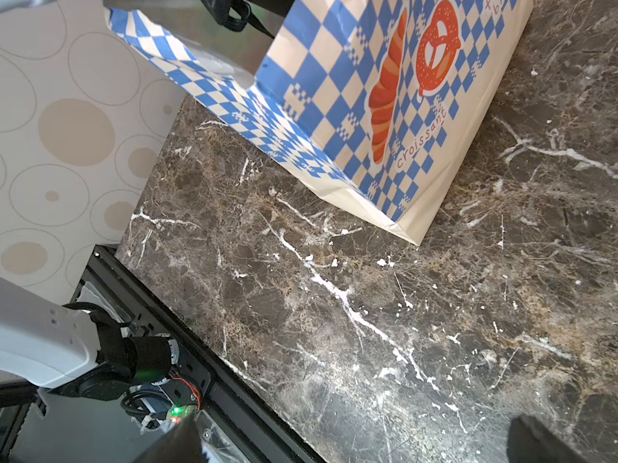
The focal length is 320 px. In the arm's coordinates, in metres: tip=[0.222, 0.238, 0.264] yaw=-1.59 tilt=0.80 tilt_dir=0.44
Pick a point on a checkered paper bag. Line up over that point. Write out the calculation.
Checkered paper bag: at (365, 103)
Going straight down, the gripper lands at: (462, 367)
Gap right in the picture ≈ -0.013 m
Gap up in the picture ≈ 0.134 m
Picture right, in the arm's axes = (cos(yaw), sin(yaw)) = (cos(-1.59), sin(-1.59)) = (-0.019, -1.000)
Picture up, in the arm's axes = (-sin(yaw), cos(yaw)) = (1.000, -0.019)
Move = gap right × picture right + gap up × picture up = -0.013 × (-0.019, -1.000) + 0.134 × (1.000, -0.019) = (0.134, 0.010) m
New position = tip + move = (0.222, 0.238) + (0.134, 0.010) = (0.356, 0.248) m
Distance to move = √(0.134² + 0.010²) = 0.134 m
Lined up already (within 0.02 m)? 0.134 ≥ 0.02, so no
